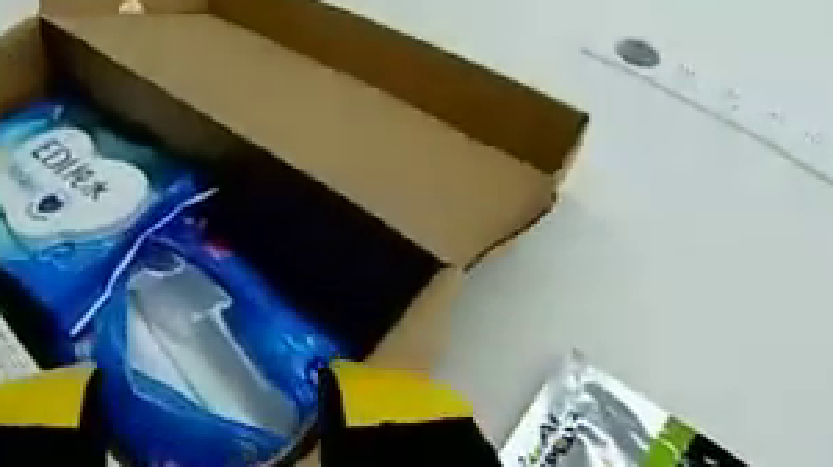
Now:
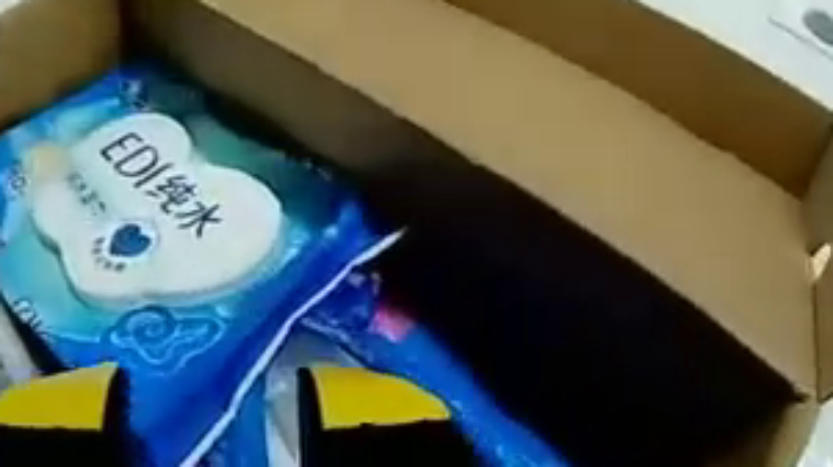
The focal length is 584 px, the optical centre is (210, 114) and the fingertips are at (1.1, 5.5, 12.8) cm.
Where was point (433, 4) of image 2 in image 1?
[277, 50]
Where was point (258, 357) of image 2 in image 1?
[122, 260]
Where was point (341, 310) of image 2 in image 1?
[177, 239]
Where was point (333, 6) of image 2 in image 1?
[191, 54]
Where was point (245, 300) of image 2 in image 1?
[120, 234]
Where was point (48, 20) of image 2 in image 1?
out of view
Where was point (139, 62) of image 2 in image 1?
[61, 92]
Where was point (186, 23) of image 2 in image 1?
[94, 67]
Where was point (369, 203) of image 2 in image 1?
[200, 175]
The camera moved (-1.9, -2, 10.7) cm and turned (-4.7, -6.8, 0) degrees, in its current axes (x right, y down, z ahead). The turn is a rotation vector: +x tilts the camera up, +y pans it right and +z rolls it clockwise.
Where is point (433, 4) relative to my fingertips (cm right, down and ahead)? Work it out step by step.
In image 1: (277, 50)
Lens distortion: too large to triangulate
Estimated depth ≈ 26.5 cm
Right of the camera ≈ 10.8 cm
Down from the camera ≈ -5.3 cm
Offset = (right, down, depth) - fingertips = (10.8, -5.3, 26.5) - (1.1, 5.5, 12.8) = (9.7, -10.8, 13.7) cm
If I closed now, would that point be between the fingertips? no
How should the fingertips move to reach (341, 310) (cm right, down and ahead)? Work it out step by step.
In image 1: (177, 239)
Lens distortion: too large to triangulate
Estimated depth ≈ 15.1 cm
Right of the camera ≈ 3.6 cm
Down from the camera ≈ 5.4 cm
Offset = (right, down, depth) - fingertips = (3.6, 5.4, 15.1) - (1.1, 5.5, 12.8) = (2.5, -0.1, 2.3) cm
If I closed now, would that point be between the fingertips? no
